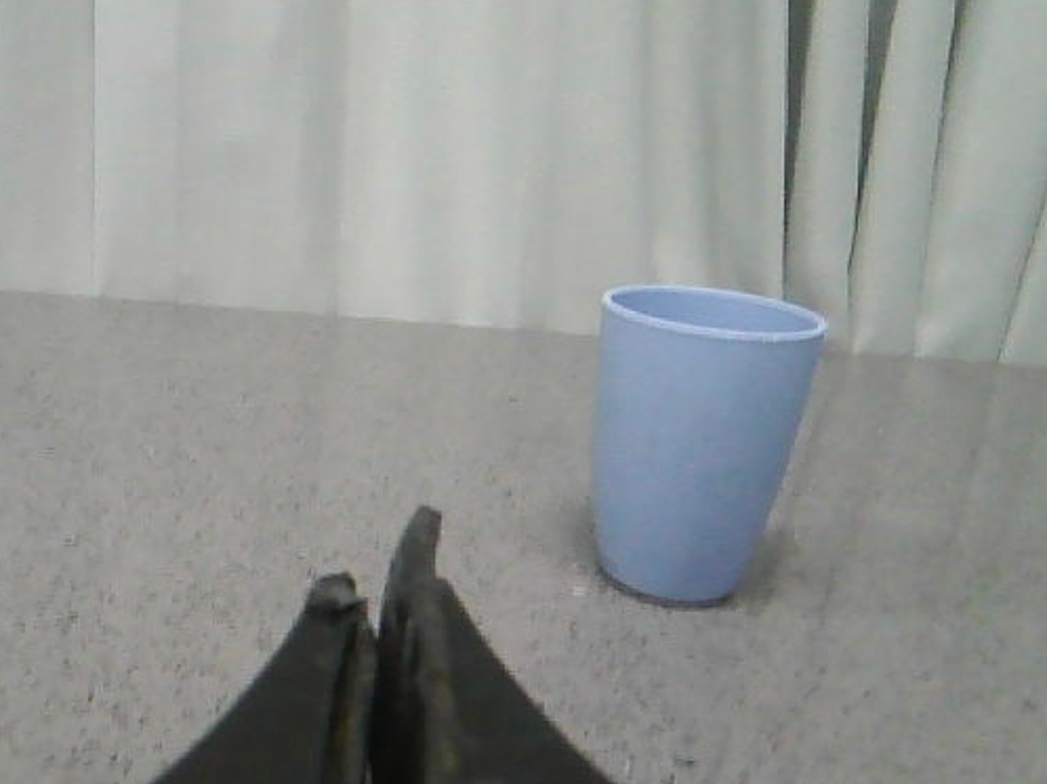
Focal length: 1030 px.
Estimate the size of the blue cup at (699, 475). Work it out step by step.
Actual span ≈ 12.3 cm
Endpoints: (688, 605), (717, 291)
Apparent span = sqrt((717 - 688)^2 + (605 - 291)^2) = 315 px
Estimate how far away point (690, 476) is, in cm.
36.2
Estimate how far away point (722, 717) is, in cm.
32.0
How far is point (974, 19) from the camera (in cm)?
73.8
